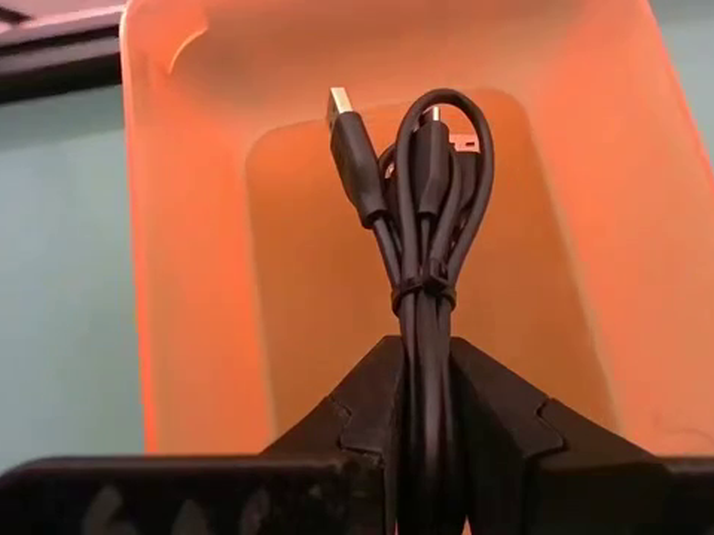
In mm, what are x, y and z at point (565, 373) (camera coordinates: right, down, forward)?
(70, 35, 156)

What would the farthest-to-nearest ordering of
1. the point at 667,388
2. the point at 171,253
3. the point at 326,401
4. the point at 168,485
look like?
the point at 667,388 > the point at 171,253 > the point at 326,401 > the point at 168,485

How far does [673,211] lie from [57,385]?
0.228 meters

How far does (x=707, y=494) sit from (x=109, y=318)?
0.602 feet

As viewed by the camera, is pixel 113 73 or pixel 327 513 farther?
pixel 113 73

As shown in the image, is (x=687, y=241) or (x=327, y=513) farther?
(x=687, y=241)

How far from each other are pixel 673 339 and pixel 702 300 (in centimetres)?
1.8

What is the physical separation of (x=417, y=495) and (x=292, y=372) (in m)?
0.089

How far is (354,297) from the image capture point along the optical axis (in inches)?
6.67

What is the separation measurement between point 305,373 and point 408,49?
0.120m

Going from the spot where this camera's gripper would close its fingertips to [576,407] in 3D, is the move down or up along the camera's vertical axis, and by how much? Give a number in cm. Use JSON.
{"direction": "down", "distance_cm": 2.6}

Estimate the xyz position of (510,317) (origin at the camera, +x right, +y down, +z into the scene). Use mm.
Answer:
(53, 17, 163)

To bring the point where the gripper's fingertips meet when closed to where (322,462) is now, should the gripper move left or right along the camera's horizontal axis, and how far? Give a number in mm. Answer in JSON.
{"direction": "left", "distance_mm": 18}

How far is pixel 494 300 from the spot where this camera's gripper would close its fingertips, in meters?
0.066

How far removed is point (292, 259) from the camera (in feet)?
0.575

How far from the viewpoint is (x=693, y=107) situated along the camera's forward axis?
0.178 m

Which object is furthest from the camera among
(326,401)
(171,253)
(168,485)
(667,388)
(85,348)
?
(85,348)

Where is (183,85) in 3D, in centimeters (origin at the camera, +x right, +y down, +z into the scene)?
(-5.3, -5.6, 15.0)

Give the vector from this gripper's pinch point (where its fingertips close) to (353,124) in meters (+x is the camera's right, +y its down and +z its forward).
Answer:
(-0.016, -0.062, 0.032)

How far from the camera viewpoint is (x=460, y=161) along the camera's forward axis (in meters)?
0.128

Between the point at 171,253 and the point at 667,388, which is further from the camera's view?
the point at 667,388

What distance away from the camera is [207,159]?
0.556 feet

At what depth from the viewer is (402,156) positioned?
12.8 cm

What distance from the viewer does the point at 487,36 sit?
0.169m

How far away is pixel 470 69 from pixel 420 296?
0.384 feet

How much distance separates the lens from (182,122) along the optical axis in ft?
0.494

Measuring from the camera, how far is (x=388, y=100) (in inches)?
7.38
